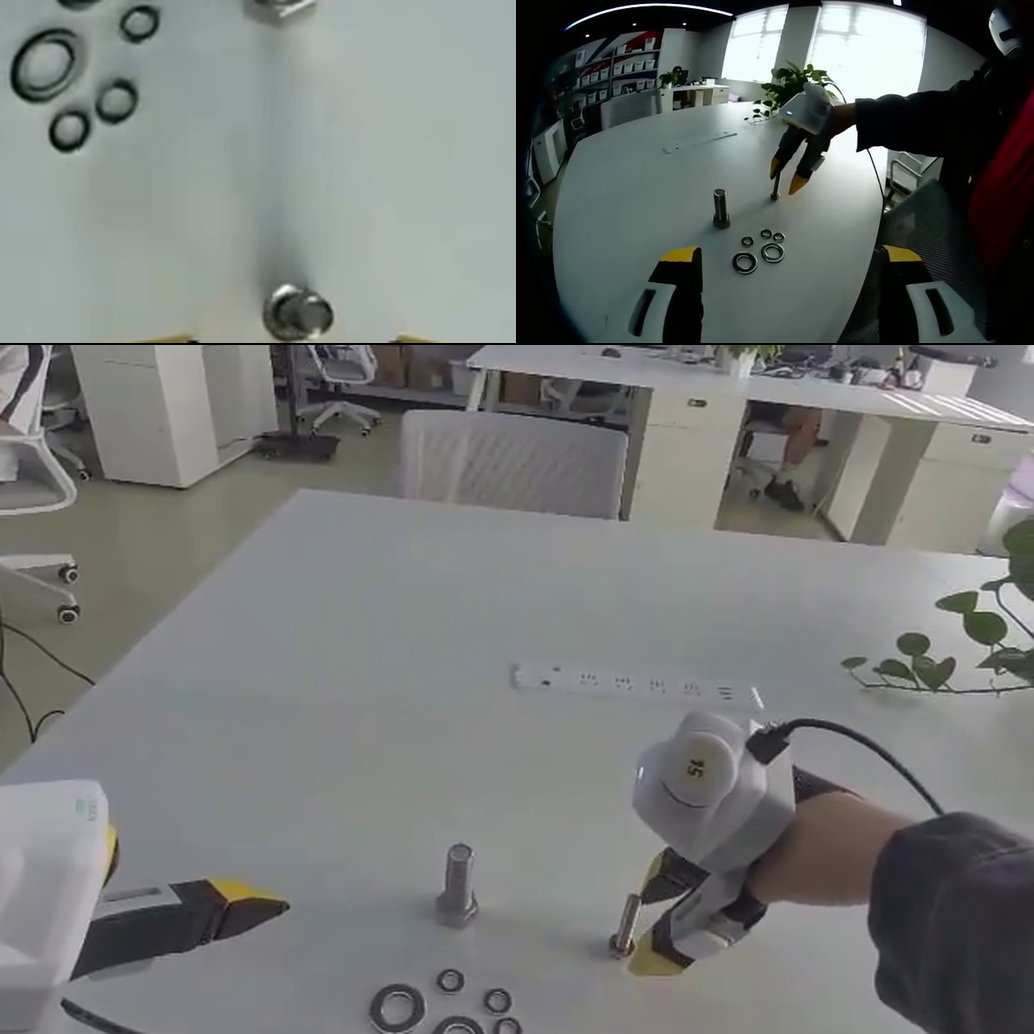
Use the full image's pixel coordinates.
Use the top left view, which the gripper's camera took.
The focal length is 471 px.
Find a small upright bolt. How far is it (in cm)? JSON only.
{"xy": [300, 311], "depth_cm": 14.8}
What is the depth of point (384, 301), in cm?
15.1
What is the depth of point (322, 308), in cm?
14.7
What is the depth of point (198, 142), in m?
0.169
